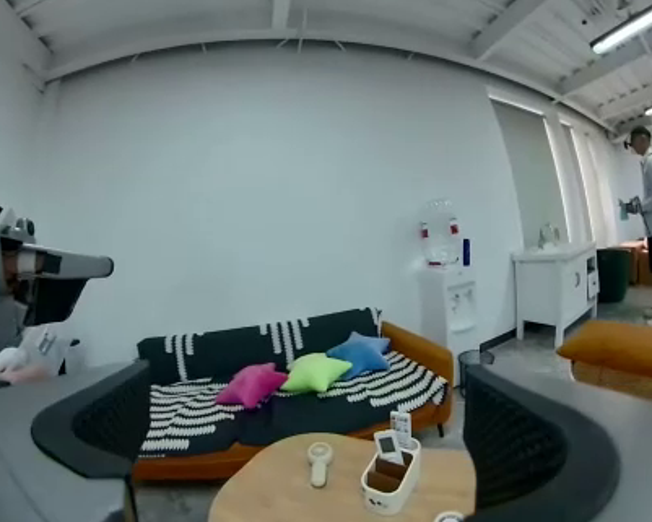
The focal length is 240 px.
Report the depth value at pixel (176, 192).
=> Approximately 1.37m.
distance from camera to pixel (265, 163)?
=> Approximately 1.51m.
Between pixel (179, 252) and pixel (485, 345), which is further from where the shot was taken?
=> Pixel (485, 345).
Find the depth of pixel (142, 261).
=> Approximately 1.30m.
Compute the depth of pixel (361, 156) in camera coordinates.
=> Approximately 1.69m.
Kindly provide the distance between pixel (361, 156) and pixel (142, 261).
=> Approximately 1.65m.
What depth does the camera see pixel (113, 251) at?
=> Approximately 1.25m.
